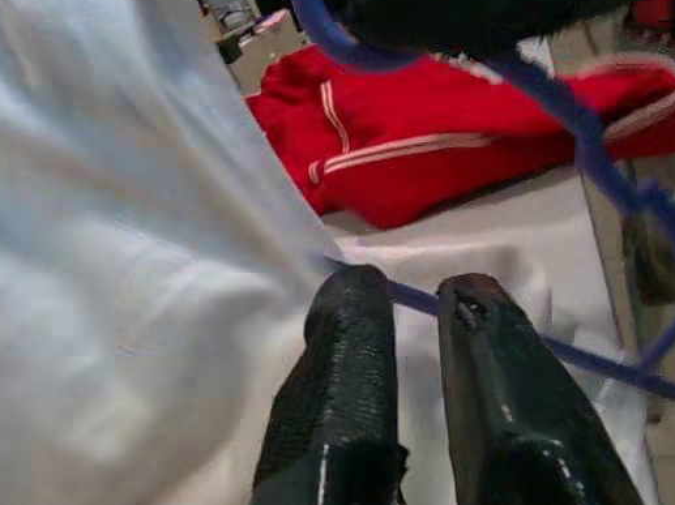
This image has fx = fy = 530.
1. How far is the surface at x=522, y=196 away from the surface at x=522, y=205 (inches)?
Approximately 0.4 inches.
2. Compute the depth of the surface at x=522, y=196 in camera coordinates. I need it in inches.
13.4 inches, roughly.
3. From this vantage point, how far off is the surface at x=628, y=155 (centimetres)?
Roughly 33.7 centimetres from the viewpoint.
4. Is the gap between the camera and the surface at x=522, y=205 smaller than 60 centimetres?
Yes
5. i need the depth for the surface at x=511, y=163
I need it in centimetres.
That's 33.7 centimetres.
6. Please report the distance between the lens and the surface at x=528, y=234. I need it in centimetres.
The surface at x=528, y=234 sits about 30.7 centimetres away.
